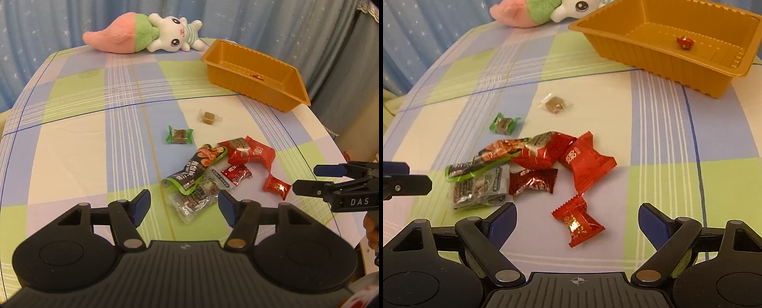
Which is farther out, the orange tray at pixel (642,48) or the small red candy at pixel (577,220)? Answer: The orange tray.
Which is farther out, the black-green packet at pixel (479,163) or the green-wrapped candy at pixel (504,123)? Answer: The green-wrapped candy.
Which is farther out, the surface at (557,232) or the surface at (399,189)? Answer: The surface at (557,232).
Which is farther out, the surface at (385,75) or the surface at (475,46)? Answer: The surface at (385,75).
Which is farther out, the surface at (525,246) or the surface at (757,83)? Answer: The surface at (757,83).
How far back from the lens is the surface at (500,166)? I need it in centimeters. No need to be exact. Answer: Approximately 27cm.
